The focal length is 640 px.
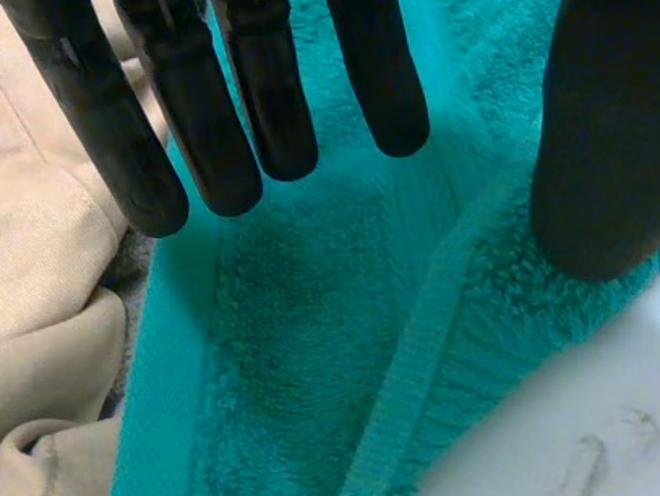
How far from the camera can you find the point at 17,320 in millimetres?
182

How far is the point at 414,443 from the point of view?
12.3 centimetres

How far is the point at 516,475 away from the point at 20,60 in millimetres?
219

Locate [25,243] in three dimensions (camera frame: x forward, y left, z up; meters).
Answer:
(0.192, 0.091, 0.001)

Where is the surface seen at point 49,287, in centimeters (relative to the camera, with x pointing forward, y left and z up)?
(18.8, 8.2, -1.2)

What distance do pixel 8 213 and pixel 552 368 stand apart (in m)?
0.163

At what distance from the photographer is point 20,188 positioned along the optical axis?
0.202 metres

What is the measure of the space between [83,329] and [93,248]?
1.02 inches

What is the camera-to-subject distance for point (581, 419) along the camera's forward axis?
115 millimetres

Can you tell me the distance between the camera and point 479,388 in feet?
0.401

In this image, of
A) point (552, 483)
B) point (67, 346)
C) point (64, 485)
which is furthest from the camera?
point (67, 346)

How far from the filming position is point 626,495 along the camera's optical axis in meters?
0.105

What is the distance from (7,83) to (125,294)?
0.090 m

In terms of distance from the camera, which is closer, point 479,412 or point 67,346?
point 479,412

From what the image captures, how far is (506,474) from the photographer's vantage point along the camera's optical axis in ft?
0.381

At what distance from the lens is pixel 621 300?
11.9 cm

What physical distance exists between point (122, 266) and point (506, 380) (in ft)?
0.467

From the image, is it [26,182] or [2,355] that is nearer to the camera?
[2,355]

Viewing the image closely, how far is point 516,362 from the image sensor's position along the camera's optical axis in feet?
0.398

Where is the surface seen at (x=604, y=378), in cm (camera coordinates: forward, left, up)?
(11.7, -5.1, -2.4)

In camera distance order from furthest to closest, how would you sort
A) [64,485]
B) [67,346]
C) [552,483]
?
1. [67,346]
2. [64,485]
3. [552,483]

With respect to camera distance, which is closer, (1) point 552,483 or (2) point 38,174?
(1) point 552,483
